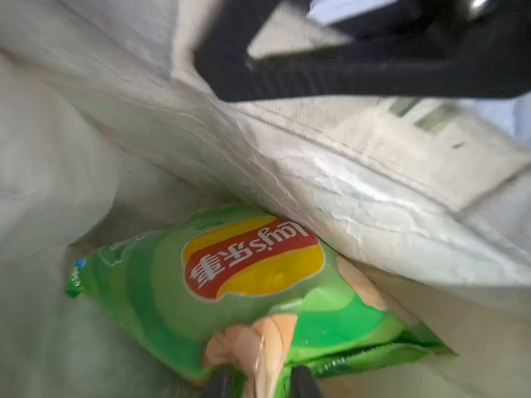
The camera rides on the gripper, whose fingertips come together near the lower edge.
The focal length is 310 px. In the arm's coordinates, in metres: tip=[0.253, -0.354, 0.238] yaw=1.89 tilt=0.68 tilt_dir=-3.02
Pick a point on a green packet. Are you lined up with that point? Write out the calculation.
Green packet: at (224, 289)
Spot straight below the gripper: (244, 374)
Gap right in the picture: about -0.006 m
Gap up in the picture: about 0.027 m
Picture right, in the arm's axes = (cos(yaw), sin(yaw)) = (cos(1.89), sin(1.89)) = (-0.314, 0.949)
Picture up, in the arm's axes = (-sin(yaw), cos(yaw)) = (-0.949, -0.314)
Move = gap right * picture right + gap up * picture up = -0.006 * (-0.314, 0.949) + 0.027 * (-0.949, -0.314) = (-0.024, -0.014) m
New position = tip + move = (0.253, -0.354) + (-0.024, -0.014) = (0.229, -0.368) m
Length of the move = sqrt((-0.024)^2 + (-0.014)^2) = 0.028 m
Lined up (within 0.02 m)? 0.028 >= 0.02, so no
